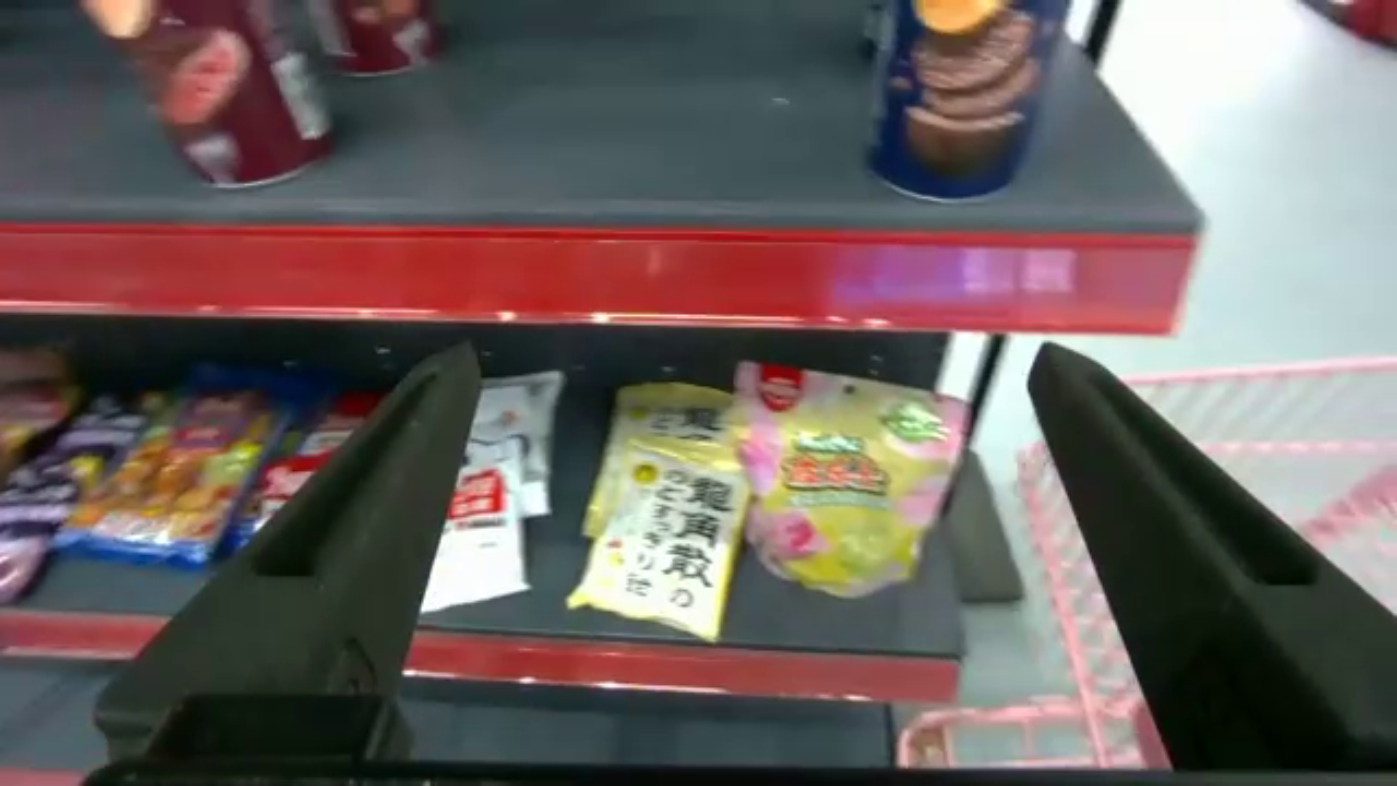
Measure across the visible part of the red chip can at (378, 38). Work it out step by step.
Actual size ≈ 6.3 cm
Opposite edges: (319, 38), (437, 38)
Size in pixels = 437 − 319 = 118 px
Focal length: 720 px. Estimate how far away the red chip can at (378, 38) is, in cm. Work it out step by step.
Distance from the camera = focal length × actual size / size in pixels = 720 × 6.3 / 118 = 38.4 cm
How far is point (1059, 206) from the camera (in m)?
0.281
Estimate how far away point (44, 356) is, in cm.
85.2
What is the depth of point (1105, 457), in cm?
10.3
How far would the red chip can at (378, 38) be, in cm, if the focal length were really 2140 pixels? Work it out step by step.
Distance from the camera = focal length × actual size / size in pixels = 2140 × 6.3 / 118 = 114.3 cm
